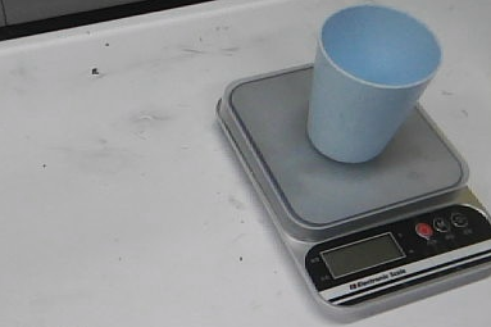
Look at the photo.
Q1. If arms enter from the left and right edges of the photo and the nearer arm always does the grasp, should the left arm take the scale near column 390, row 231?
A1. no

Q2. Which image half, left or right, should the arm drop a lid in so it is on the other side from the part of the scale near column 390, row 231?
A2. left

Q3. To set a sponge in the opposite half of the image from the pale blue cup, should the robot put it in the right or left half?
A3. left

